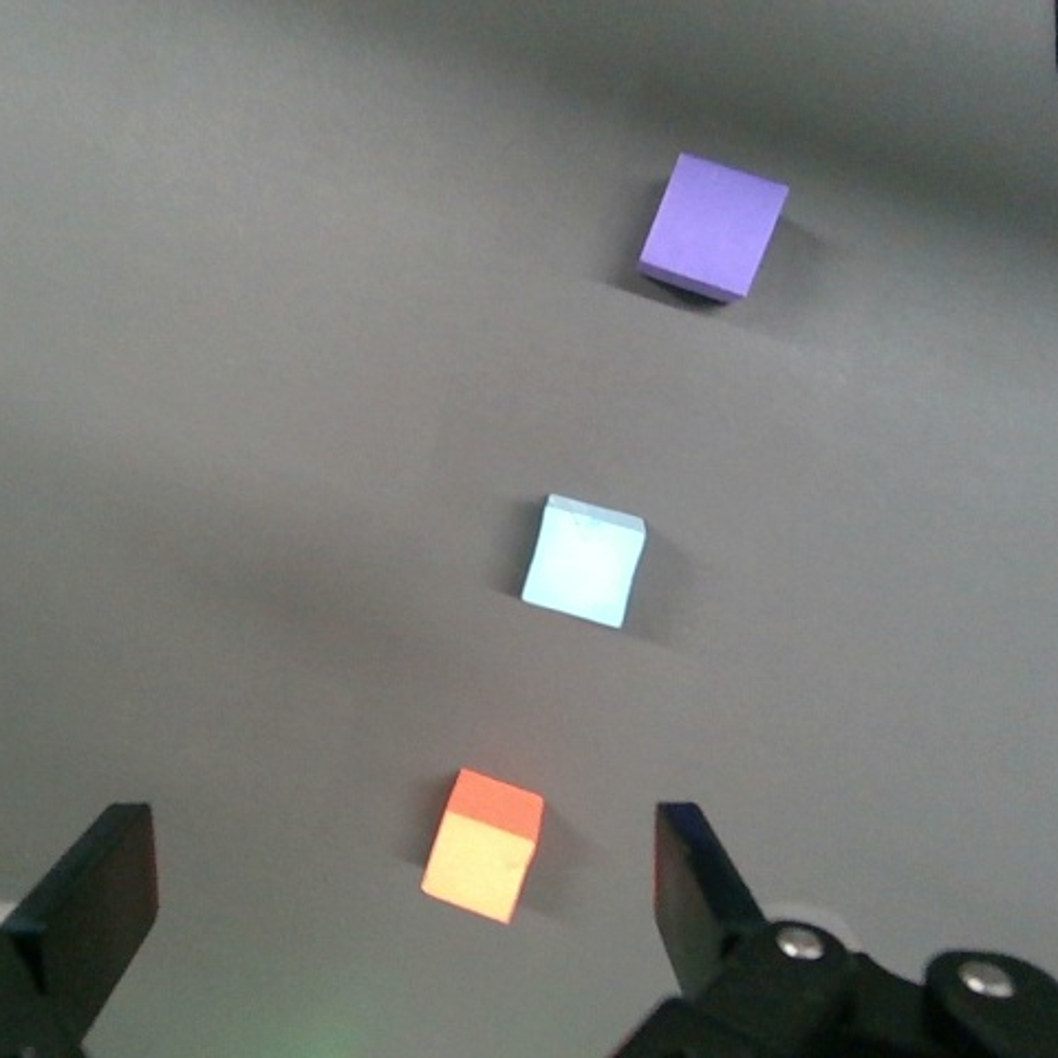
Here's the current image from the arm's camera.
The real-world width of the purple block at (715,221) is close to 6 cm.
